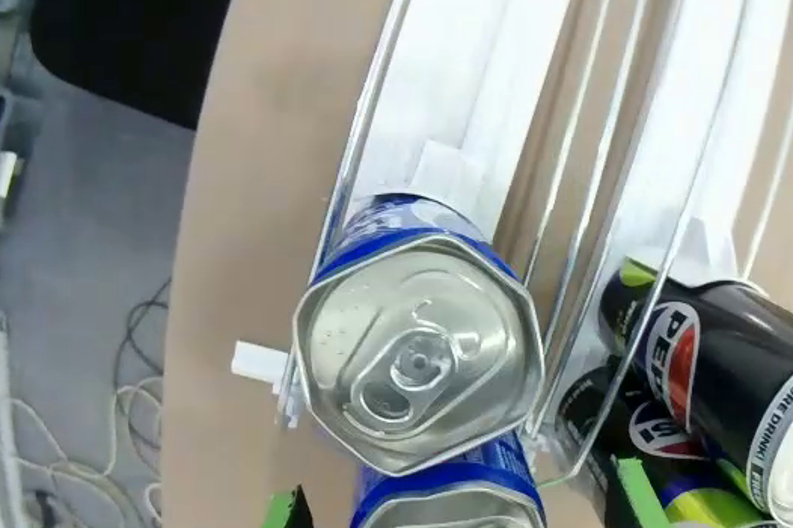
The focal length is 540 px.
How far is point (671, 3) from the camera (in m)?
0.211
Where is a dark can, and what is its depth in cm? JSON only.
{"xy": [792, 408], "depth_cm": 12.2}
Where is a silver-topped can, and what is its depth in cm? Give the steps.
Pixel: (421, 347)
Edge pixels: (322, 422), (501, 262)
Apparent size = √((501 - 322)² + (422 - 262)²) = 240 px
True size ≈ 4.9 cm
Distance = focal length × true size / apparent size = 540 × 4.9 / 240 = 11.0 cm
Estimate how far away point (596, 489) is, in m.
0.206
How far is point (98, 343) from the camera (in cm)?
114.5
